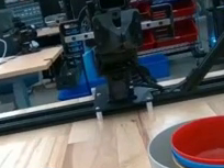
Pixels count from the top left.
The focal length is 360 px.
Taking 0.76 m as the threshold, is pixel x=220, y=131 beyond it from the camera? Write 1 for yes and 0 for no.
0
how far away is pixel x=123, y=65 from pixel x=182, y=35
Roughly is fine.
3.71 m
Who's closer to the camera, pixel x=7, y=68 or pixel x=63, y=108?
pixel x=63, y=108
How distant is pixel x=63, y=108 from pixel x=129, y=111? Roughly is fine.
0.17 m
